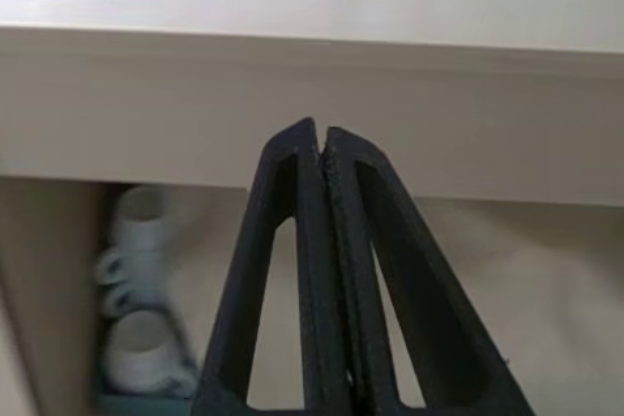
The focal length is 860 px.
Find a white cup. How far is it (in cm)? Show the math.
Position in the image: (145, 365)
Opposite edges: (147, 310), (149, 392)
Size in the image = sqrt((149 - 147)**2 + (392 - 310)**2) = 82 px
Actual size ~ 7.5 cm
Distance = focal length * actual size / size in the image = 860 * 7.5 / 82 = 78.7 cm
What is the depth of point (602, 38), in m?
0.401
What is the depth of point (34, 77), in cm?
43.2
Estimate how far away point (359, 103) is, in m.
0.425
